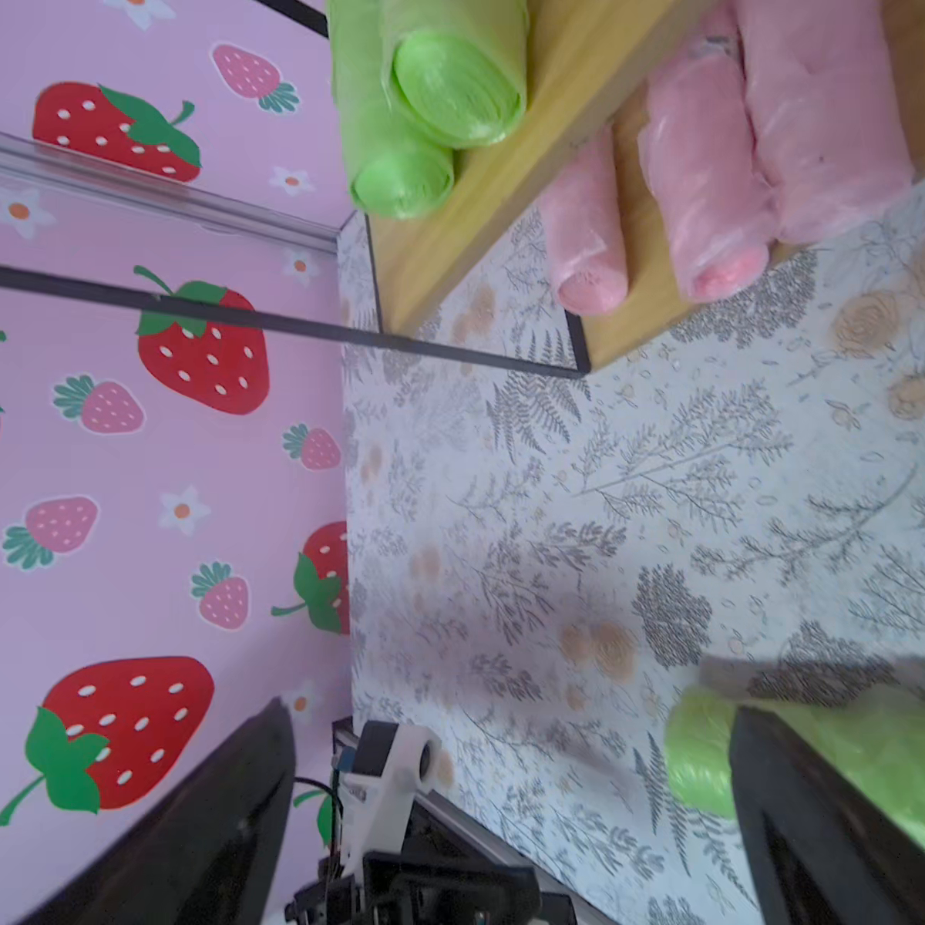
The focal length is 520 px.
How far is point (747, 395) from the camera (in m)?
0.305
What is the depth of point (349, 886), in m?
0.234
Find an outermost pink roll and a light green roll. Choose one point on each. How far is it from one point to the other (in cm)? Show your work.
Outermost pink roll: pixel (820, 85), depth ≈ 22.3 cm
Light green roll: pixel (455, 43), depth ≈ 16.2 cm
Gap across the image ≈ 15.4 cm
Depth gap = 22.3 − 16.2 = 6.1 cm
Total distance = √(gap across the image² + depth gap²) = √(15.4² + 6.1²) = 16.6 cm
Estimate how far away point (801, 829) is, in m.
0.076
